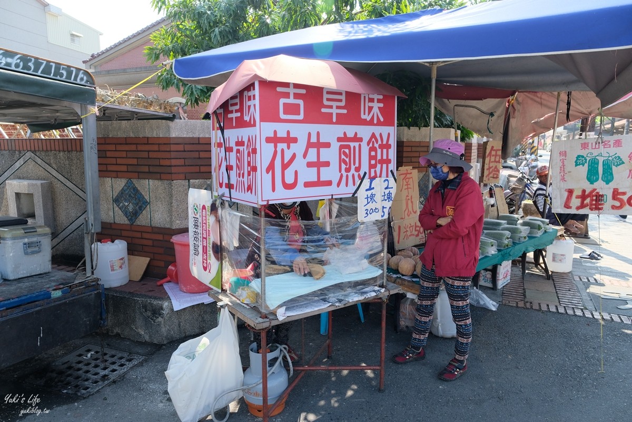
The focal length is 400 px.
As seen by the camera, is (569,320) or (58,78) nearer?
(58,78)

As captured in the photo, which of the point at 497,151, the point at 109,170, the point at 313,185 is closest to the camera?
the point at 313,185

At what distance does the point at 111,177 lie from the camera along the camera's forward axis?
477 cm

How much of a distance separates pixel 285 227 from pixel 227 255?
573mm

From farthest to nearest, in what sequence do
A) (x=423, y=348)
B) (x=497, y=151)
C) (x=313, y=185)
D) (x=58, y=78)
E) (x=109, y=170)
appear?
(x=497, y=151) > (x=109, y=170) > (x=423, y=348) > (x=58, y=78) > (x=313, y=185)

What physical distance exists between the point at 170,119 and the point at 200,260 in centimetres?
197

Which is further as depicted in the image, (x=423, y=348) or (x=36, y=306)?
(x=423, y=348)

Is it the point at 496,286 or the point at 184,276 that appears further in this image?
the point at 496,286

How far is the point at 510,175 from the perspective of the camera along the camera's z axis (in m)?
16.2

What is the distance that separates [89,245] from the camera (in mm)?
3809

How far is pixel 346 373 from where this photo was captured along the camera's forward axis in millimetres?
3666

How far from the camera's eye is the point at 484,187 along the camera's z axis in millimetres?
6938

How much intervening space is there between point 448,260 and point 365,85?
1641mm

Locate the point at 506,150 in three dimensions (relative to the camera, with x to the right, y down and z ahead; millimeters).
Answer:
(3382, -1081, 7121)

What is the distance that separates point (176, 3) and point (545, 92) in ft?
20.9

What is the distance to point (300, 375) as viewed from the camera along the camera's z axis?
3223 millimetres

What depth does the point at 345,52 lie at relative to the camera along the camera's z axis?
3.10 metres

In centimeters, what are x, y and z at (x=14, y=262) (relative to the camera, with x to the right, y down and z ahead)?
(-277, 48, 369)

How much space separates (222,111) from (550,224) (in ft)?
18.9

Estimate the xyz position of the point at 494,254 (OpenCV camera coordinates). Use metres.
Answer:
(1.99, 0.48, 4.47)

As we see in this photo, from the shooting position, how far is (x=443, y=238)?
11.4 ft

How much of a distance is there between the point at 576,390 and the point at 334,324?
2381 mm

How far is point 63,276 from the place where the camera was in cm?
388
